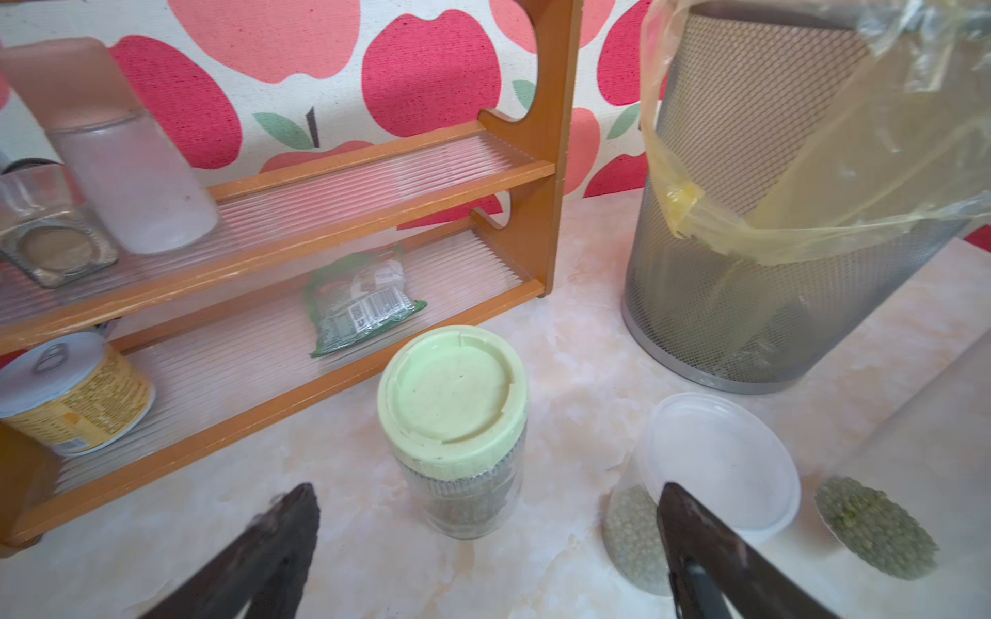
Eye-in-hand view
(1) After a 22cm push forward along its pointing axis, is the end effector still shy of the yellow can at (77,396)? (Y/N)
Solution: N
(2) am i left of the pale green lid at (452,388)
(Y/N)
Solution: N
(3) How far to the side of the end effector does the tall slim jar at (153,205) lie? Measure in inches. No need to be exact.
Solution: Left by 9in
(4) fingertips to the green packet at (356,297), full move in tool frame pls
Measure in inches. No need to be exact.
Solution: Left by 6in; down by 3in; forward by 11in
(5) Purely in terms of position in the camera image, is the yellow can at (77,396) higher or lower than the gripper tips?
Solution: Higher
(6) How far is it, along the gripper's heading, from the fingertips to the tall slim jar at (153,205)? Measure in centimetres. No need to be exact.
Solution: 17cm
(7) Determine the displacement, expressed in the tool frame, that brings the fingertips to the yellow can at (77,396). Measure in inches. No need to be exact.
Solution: Left by 13in; down by 4in; forward by 6in
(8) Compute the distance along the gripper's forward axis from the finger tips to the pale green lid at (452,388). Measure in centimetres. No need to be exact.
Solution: 8cm
